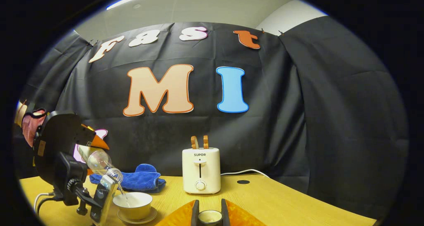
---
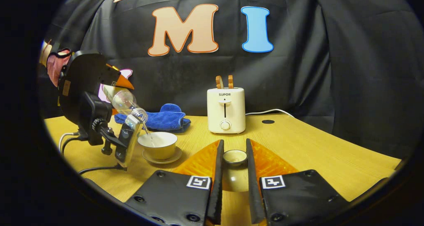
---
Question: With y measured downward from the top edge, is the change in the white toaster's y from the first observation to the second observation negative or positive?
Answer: negative

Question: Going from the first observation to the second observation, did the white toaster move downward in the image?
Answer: no

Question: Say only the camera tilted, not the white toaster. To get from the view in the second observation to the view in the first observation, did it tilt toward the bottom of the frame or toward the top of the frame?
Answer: toward the top of the frame

